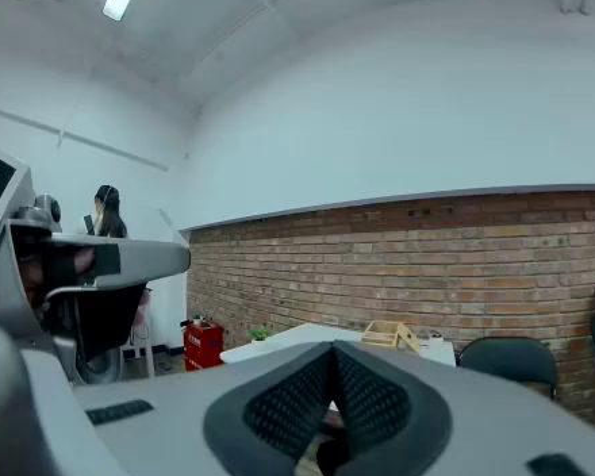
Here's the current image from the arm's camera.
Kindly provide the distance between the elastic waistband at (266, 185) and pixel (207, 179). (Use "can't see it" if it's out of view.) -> can't see it
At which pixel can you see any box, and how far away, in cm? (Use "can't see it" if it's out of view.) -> (390, 337), 66.4 centimeters
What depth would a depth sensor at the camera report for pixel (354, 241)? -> roughly 105.8 centimeters
